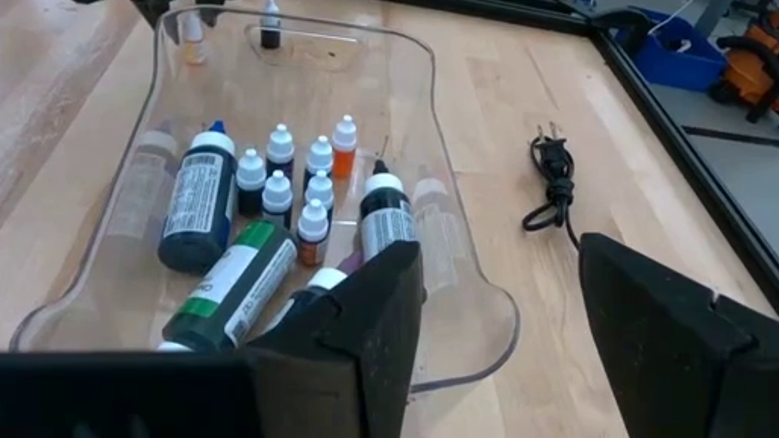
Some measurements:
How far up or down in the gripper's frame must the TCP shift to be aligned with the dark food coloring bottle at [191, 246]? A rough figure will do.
down 8 cm

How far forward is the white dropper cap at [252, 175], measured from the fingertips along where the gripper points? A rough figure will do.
19 cm

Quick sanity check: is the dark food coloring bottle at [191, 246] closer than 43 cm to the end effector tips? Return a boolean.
true

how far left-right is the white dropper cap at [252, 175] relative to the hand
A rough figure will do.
left 14 cm

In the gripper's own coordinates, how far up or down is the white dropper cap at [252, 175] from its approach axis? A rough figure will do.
down 5 cm

